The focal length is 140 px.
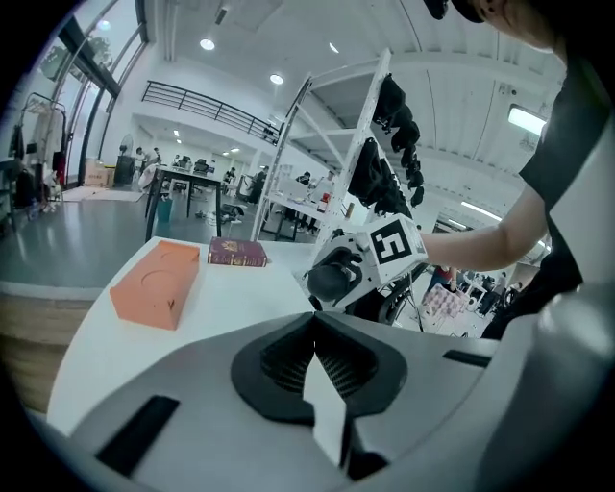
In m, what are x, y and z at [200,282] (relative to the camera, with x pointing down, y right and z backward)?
(0.118, -0.321, -0.361)

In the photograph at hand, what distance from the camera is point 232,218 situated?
248.8cm

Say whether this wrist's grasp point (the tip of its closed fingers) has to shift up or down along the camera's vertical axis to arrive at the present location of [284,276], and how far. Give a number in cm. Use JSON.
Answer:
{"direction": "down", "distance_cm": 8.2}

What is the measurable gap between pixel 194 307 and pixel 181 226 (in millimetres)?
2046

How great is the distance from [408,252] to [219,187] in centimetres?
153.7

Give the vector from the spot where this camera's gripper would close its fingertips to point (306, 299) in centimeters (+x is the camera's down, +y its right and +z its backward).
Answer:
(14.0, -1.9, -36.6)

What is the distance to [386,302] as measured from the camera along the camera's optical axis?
909mm

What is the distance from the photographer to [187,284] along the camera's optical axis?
11.75 inches

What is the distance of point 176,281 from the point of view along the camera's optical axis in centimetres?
24.5

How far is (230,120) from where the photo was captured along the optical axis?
3943mm

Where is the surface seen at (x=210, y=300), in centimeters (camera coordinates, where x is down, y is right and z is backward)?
(15.1, -25.7, -32.3)

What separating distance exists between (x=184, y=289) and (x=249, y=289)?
0.609ft

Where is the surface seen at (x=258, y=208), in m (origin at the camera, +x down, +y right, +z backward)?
(-0.246, -0.354, -0.975)

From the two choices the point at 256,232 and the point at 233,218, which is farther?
the point at 233,218

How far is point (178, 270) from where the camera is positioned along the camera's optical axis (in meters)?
0.275

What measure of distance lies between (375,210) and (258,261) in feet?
2.494

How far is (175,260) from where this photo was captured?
0.978 feet

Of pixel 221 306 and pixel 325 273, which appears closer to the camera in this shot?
pixel 325 273

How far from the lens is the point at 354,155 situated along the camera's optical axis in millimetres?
517

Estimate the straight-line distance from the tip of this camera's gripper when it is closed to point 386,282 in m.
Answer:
0.133

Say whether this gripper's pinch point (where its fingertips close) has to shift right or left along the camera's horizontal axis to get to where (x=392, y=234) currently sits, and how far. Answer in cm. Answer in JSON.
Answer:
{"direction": "right", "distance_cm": 11.0}

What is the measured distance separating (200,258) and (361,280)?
1.787 ft

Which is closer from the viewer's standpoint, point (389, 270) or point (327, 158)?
point (389, 270)

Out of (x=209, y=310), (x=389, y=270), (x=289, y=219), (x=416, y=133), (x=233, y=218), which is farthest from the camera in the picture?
(x=289, y=219)

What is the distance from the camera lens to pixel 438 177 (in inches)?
113.76

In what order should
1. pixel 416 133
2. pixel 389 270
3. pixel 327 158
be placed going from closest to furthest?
pixel 389 270
pixel 416 133
pixel 327 158

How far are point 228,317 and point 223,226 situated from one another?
2.333m
